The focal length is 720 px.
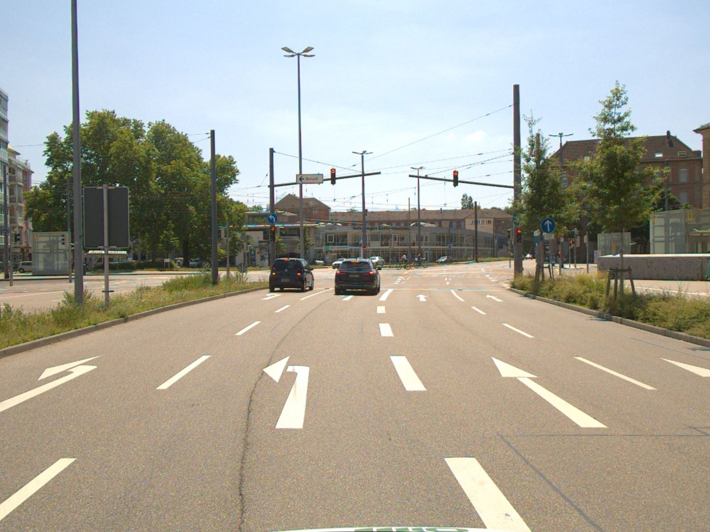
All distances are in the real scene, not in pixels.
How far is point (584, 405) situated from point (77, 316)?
10.5 m

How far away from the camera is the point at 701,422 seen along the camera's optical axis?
22.9 ft

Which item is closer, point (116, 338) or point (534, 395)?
point (534, 395)

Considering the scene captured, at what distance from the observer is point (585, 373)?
32.5 ft

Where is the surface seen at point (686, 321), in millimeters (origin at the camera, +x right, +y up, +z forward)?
(7061, -1135, 15101)

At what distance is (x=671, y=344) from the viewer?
13417 millimetres

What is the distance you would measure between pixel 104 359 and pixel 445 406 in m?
5.96

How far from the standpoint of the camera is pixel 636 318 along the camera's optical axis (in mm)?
17608

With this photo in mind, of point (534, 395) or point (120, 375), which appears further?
point (120, 375)

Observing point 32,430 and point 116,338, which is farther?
point 116,338

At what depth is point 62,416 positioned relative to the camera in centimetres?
713

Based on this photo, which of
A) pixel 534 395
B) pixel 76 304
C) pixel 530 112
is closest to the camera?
pixel 534 395

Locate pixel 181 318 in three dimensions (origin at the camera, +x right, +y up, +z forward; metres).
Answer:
(-4.37, -1.26, 18.14)

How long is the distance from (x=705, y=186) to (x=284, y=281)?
40.8 m

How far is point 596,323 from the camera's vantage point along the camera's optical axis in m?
17.6

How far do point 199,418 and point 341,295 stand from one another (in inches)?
863

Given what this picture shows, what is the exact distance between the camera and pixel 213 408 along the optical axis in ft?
24.7

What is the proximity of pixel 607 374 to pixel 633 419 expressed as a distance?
2825mm

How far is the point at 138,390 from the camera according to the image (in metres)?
8.55

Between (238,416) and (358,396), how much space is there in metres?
1.63

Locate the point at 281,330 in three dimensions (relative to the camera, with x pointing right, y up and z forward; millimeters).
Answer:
(-1579, -1320, 15412)

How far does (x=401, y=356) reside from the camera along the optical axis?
37.8ft

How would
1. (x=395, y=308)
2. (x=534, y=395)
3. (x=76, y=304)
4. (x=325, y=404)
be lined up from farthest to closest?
(x=395, y=308) > (x=76, y=304) > (x=534, y=395) > (x=325, y=404)
